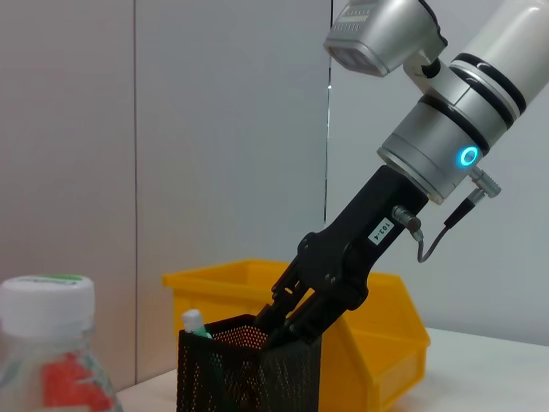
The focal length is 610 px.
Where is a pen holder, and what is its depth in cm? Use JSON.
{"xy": [247, 399], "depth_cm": 37.8}
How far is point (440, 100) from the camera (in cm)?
37.3
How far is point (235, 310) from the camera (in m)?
0.53
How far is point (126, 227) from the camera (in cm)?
58.7
